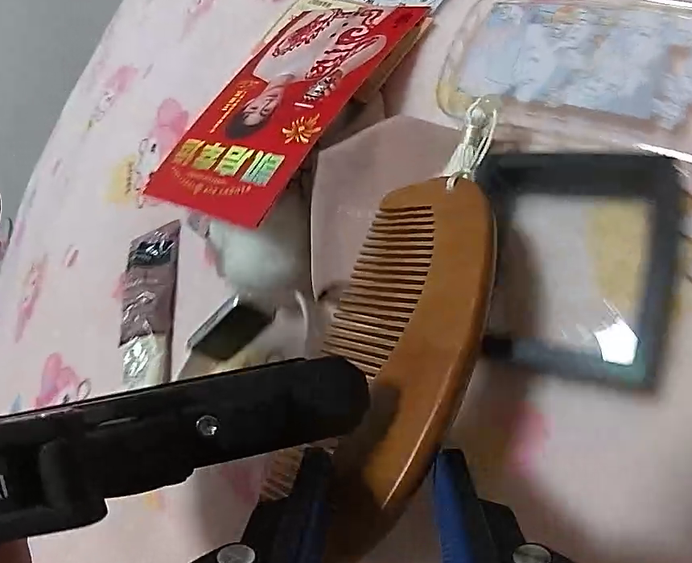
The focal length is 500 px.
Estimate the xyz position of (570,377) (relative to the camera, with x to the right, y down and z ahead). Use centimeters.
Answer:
(6.7, 2.8, 13.5)

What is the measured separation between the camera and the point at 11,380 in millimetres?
380

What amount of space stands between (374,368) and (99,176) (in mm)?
366

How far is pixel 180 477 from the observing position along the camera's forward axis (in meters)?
0.093

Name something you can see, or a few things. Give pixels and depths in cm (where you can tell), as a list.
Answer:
- red envelope (283,113): 21.0 cm
- black square box (590,274): 14.1 cm
- clear phone case (614,55)
- brown sachet (146,289): 29.1 cm
- comb (420,337): 12.3 cm
- white pompom (250,258): 19.9 cm

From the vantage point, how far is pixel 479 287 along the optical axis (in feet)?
0.395

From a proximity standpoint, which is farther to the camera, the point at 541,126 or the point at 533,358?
the point at 541,126

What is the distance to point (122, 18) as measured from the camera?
0.629 meters

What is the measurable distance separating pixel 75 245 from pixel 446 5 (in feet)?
1.092

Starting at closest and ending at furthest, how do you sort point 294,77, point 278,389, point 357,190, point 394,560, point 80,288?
point 278,389 < point 394,560 < point 357,190 < point 294,77 < point 80,288

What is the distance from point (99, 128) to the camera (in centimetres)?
44.9

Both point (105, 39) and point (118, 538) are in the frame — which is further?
point (105, 39)

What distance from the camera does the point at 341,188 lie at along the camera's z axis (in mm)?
187

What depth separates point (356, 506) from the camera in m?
0.110

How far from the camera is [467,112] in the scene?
0.603 ft

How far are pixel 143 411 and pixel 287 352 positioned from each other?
123 mm

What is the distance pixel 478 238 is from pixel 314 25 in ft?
0.607

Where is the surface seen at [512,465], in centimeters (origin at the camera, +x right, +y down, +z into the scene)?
(5.0, 5.5, 13.7)
